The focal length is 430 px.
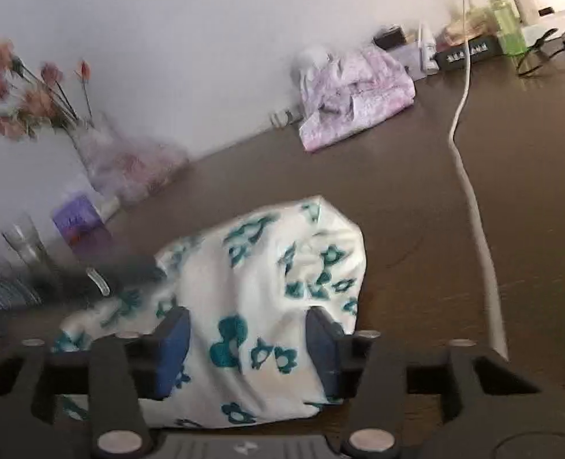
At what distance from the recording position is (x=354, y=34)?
2.523ft

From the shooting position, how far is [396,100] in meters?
0.544

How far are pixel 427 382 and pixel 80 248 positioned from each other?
0.815 m

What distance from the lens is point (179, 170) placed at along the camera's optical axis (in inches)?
38.59

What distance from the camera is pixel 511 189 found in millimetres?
256

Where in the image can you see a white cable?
(470, 191)

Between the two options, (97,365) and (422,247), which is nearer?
(97,365)

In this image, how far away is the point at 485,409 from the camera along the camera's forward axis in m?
0.060

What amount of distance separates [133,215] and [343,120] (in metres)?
0.466

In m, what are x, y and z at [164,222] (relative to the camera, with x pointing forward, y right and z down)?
(0.628, -0.175, -0.009)

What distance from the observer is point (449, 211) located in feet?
0.897

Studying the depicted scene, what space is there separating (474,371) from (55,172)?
1.550 m

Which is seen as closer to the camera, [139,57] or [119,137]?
[139,57]

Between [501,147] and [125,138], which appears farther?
[125,138]

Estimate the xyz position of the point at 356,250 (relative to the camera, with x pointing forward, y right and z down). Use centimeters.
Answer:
(19.0, 3.3, 0.9)

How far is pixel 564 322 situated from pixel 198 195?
59.7 centimetres

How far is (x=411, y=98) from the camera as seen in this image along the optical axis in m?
0.550

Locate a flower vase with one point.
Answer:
(98, 145)

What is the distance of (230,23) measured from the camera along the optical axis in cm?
84.6
